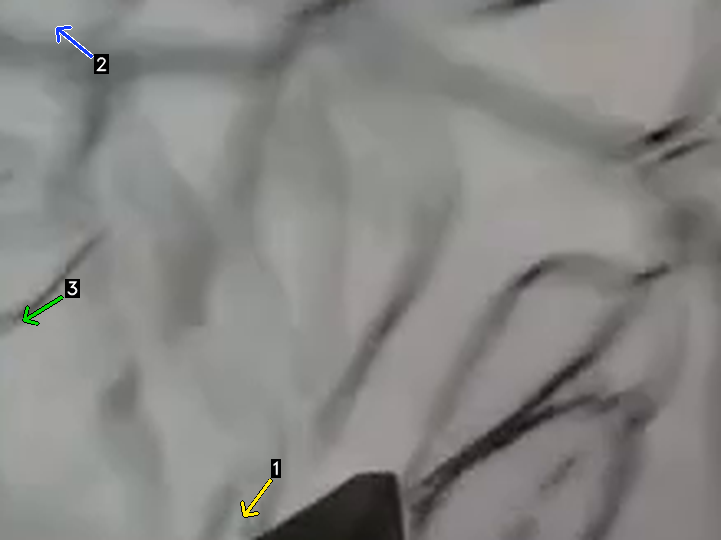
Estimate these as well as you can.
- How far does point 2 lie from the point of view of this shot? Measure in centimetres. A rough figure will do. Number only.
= 15
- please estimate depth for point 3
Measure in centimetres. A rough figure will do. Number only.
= 16
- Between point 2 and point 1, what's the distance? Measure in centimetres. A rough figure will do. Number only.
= 7
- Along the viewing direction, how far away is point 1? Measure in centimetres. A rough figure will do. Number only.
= 15
